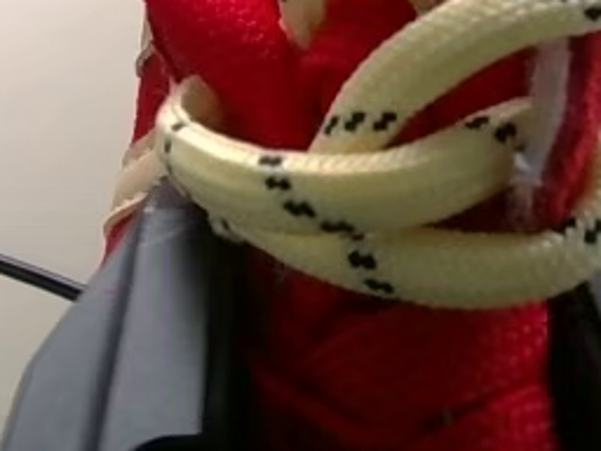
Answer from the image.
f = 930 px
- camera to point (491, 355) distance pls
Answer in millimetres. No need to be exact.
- 64 mm
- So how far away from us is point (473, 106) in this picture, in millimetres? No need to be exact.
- 63 mm
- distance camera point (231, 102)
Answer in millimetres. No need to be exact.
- 72 mm
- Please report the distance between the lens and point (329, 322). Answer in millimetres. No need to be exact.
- 65 mm
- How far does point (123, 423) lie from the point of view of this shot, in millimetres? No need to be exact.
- 59 mm
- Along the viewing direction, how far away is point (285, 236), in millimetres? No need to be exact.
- 64 mm
